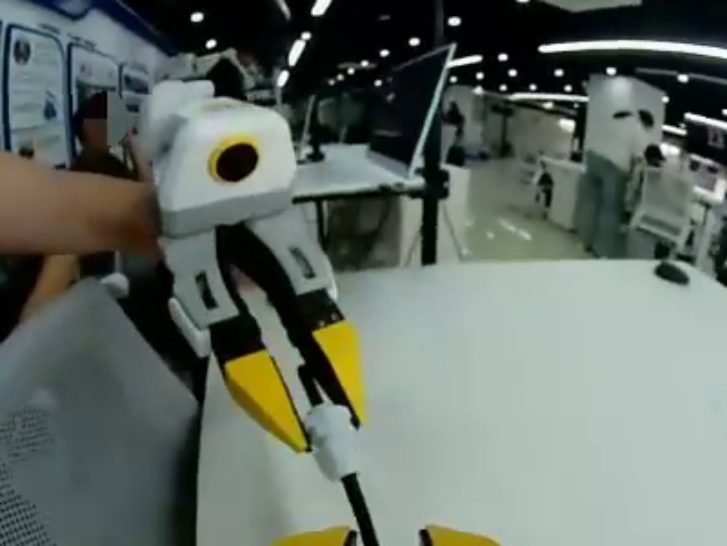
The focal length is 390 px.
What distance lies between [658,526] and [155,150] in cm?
42.8

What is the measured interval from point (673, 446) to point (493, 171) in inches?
209.28

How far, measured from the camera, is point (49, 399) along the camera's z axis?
182 mm

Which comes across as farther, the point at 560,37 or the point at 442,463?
the point at 560,37

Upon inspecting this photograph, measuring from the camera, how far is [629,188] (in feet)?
9.060

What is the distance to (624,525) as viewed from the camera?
0.644ft

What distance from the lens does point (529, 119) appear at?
5.298 meters

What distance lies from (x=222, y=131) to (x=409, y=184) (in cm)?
45.6

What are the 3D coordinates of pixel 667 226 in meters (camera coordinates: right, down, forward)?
(2.260, -0.470, 2.228)

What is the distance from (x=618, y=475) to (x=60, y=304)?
0.477 meters

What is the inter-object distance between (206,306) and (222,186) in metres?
0.061

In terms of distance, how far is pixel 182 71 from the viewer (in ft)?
13.541

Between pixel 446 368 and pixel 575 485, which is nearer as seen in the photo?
pixel 575 485

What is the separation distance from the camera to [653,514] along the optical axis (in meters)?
0.198

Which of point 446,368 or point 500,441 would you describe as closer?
point 500,441

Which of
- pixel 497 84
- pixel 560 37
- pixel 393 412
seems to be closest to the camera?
pixel 393 412

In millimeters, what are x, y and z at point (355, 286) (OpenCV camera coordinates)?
(-12, 21, 588)

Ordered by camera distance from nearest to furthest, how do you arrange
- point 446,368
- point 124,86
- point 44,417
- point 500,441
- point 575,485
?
point 44,417 → point 575,485 → point 500,441 → point 446,368 → point 124,86

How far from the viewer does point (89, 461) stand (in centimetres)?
18.7

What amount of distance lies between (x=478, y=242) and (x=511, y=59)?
4030 millimetres

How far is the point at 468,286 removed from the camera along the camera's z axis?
588mm

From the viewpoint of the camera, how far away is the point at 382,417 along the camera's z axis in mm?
325

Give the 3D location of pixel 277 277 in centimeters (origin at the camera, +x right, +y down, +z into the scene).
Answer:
(-4.6, 0.2, 20.3)
